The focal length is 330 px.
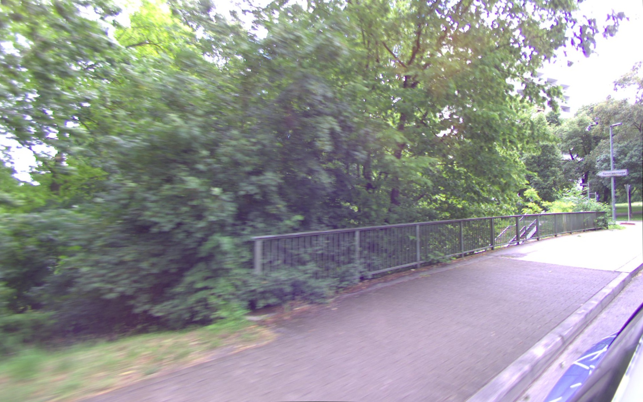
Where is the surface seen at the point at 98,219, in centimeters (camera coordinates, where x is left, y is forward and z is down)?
(430, 655, 43)

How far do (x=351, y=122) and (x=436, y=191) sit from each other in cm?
430

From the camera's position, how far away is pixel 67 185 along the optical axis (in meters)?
15.8

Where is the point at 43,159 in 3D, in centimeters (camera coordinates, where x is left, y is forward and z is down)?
(1167, 1419, -155)

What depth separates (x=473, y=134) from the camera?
22.4ft

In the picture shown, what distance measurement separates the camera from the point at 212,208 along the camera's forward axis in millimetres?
4330

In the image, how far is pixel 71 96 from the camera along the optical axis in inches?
250

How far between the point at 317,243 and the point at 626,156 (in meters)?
42.9

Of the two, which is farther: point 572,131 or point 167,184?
point 572,131

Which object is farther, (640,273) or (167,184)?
(640,273)

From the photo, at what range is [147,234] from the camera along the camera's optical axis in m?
5.73

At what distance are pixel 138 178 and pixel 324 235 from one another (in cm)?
321

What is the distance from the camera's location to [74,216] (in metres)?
6.07

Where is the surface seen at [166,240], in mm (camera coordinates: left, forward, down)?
(2589, 5721, 707)

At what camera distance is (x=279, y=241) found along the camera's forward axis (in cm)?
528

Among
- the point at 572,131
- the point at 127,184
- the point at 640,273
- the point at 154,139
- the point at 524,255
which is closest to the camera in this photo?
the point at 127,184

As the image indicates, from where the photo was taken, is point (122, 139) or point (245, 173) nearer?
point (122, 139)

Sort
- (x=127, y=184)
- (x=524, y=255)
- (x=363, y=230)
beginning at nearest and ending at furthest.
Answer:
(x=127, y=184) < (x=363, y=230) < (x=524, y=255)

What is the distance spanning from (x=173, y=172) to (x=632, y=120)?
5160 cm

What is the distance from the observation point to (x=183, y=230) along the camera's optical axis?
4.56 m

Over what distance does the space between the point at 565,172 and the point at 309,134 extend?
5304 cm

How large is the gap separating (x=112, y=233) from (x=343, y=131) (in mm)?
4133

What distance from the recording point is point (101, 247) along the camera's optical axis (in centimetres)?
555
